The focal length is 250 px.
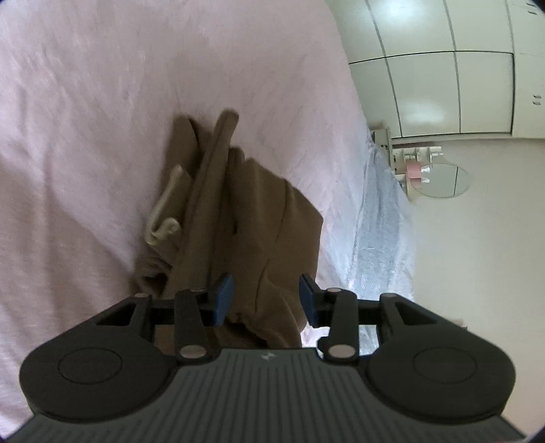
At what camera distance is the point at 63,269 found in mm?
116

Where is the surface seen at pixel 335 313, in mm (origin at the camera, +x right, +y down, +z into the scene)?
(24, 33, 84)

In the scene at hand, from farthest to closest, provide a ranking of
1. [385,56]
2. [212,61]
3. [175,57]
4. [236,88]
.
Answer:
[385,56] > [236,88] > [212,61] > [175,57]

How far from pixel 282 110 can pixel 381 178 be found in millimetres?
928

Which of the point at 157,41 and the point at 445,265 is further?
the point at 445,265

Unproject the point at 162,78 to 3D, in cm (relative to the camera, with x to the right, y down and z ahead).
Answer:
(-9.4, -12.7, 19.0)

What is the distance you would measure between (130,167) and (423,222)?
1.926 meters

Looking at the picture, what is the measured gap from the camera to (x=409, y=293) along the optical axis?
106.5 cm

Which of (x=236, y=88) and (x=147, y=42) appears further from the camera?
(x=236, y=88)

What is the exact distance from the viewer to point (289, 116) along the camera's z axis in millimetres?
433

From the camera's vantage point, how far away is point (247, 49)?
324 mm

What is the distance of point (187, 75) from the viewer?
22.7 cm

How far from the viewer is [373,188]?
3.596 feet

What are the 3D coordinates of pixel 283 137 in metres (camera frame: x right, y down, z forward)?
(0.027, -0.139, 0.412)

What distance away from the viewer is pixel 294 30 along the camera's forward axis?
0.478 m

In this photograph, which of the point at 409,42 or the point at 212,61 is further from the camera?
the point at 409,42

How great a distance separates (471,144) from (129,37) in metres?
2.516

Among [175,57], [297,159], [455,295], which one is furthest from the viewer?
[455,295]

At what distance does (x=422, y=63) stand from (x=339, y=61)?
1.265 m

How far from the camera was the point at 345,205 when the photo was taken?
72.9 centimetres

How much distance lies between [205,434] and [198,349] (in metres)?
0.029

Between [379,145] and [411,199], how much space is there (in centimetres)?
49.1

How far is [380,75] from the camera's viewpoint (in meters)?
1.655
